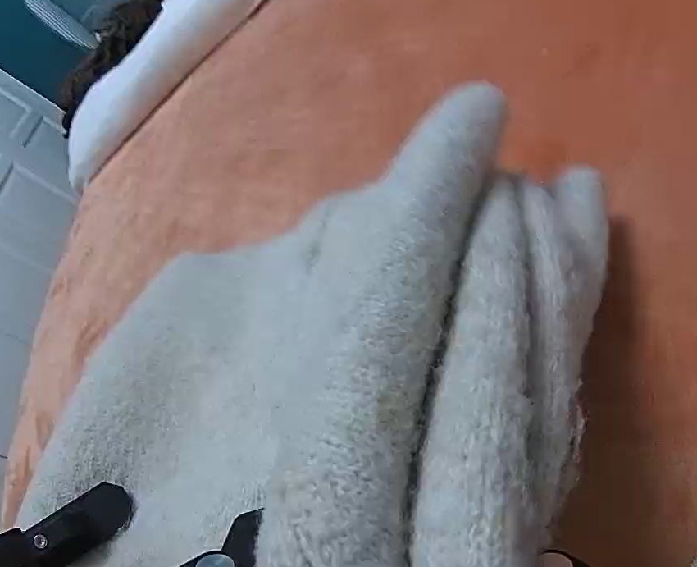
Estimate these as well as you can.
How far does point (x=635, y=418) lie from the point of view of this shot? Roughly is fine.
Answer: Approx. 160 millimeters
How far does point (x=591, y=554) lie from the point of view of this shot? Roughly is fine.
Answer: Approx. 146 millimeters
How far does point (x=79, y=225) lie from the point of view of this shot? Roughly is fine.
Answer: Approx. 1006 millimeters
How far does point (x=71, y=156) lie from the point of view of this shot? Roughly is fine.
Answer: Approx. 1169 millimeters
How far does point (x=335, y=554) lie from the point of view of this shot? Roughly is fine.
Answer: Approx. 70 millimeters
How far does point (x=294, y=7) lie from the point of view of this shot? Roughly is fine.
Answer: Approx. 720 millimeters
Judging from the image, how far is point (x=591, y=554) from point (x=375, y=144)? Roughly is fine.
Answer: Approx. 288 millimeters
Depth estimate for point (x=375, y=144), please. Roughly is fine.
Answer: Approx. 350 millimeters
